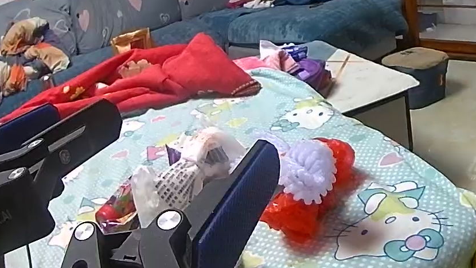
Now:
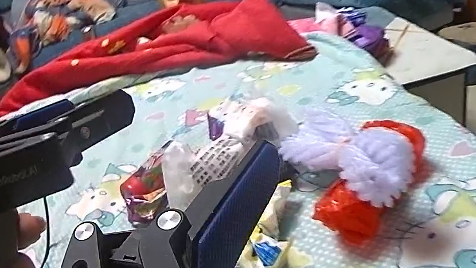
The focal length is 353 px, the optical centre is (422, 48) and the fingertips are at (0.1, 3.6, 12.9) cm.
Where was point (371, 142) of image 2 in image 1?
[300, 152]
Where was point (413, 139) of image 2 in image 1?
[342, 151]
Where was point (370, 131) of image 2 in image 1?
[300, 143]
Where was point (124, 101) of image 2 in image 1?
[109, 111]
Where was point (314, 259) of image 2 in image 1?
[265, 258]
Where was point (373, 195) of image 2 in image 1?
[304, 195]
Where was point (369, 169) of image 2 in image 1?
[297, 172]
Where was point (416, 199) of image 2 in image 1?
[350, 204]
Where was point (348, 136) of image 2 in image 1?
[284, 150]
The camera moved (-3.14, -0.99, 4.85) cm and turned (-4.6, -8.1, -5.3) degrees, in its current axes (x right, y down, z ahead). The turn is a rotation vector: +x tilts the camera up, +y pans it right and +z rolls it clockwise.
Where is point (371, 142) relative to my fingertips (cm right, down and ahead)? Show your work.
Same point in image 1: (300, 152)
Lens distortion: too large to triangulate
Depth by eye ≈ 23.0 cm
Right of the camera ≈ -3.4 cm
Down from the camera ≈ 6.3 cm
From the fingertips = (right, down, depth) - fingertips = (-3.4, 6.3, 23.0) - (0.1, 3.6, 12.9) = (-3.5, 2.7, 10.1) cm
Is that point where the fingertips would close? no
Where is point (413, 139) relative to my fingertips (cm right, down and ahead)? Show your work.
Same point in image 1: (342, 151)
Lens distortion: too large to triangulate
Depth by eye ≈ 30.5 cm
Right of the camera ≈ -0.8 cm
Down from the camera ≈ 8.1 cm
From the fingertips = (right, down, depth) - fingertips = (-0.8, 8.1, 30.5) - (0.1, 3.6, 12.9) = (-0.9, 4.5, 17.6) cm
Is that point where the fingertips would close? no
